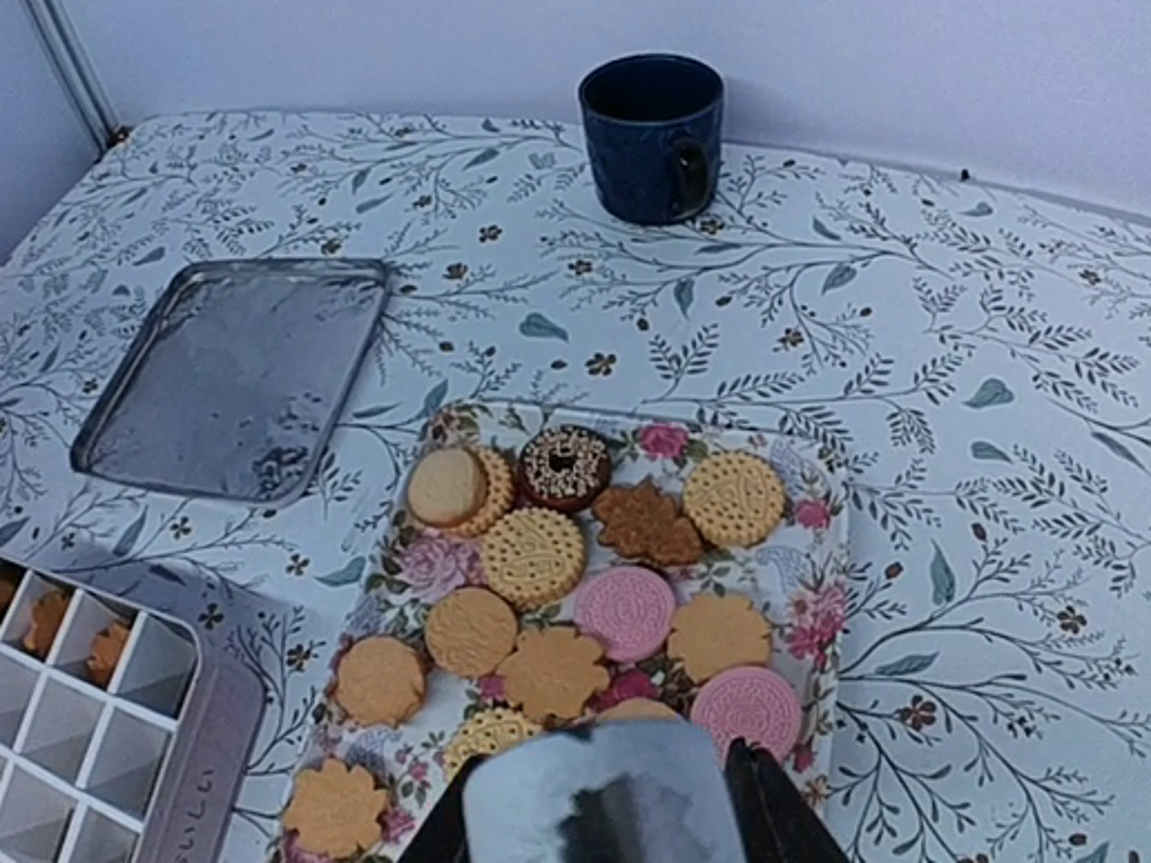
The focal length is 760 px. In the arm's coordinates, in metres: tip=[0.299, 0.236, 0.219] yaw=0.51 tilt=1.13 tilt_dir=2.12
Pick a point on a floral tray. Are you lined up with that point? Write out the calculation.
Floral tray: pixel (824, 534)
Where the gripper would land if lowered vertically: (617, 783)
Offset right in the picture ~ 0.079 m
Offset up in the picture ~ 0.143 m
Picture right, in the arm's axes = (cos(yaw), sin(yaw)) = (cos(0.51), sin(0.51)) = (0.873, 0.488)
Picture up, in the arm's axes = (-sin(yaw), cos(yaw)) = (-0.488, 0.873)
Move = offset right * picture right + offset up * picture up = 0.079 * (0.873, 0.488) + 0.143 * (-0.488, 0.873) = (-0.001, 0.163) m
Target = tip + move = (0.299, 0.236) + (-0.001, 0.163) = (0.298, 0.399) m
Distance to move = sqrt((-0.001)**2 + 0.163**2) = 0.163 m
Lined up (within 0.02 m)? 0.163 >= 0.02, so no
